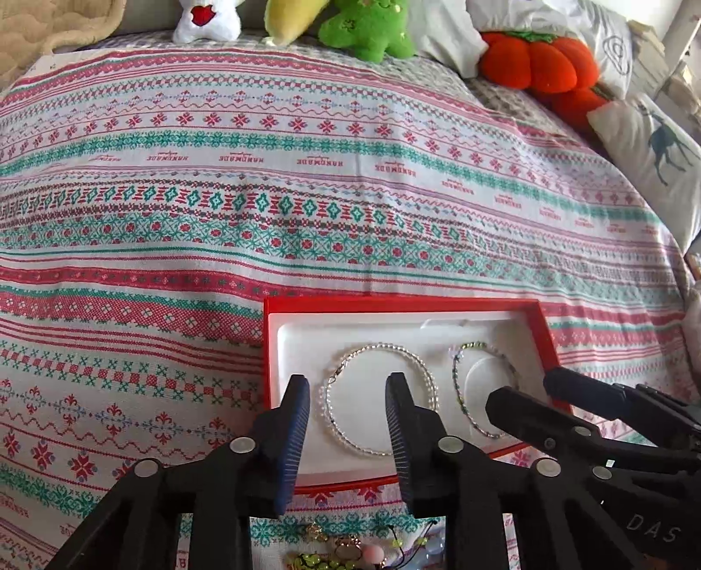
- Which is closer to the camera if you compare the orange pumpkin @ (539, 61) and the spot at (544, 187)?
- The spot at (544, 187)
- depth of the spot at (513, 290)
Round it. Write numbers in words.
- Twenty-six centimetres
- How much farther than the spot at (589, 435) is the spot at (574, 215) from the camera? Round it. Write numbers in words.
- Twenty-seven centimetres
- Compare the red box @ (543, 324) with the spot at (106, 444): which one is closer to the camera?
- The spot at (106, 444)
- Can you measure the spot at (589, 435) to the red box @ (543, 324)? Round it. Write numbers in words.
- Thirteen centimetres
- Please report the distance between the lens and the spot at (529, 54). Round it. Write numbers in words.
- Forty-nine centimetres
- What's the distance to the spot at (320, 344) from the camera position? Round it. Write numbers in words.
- Seventeen centimetres
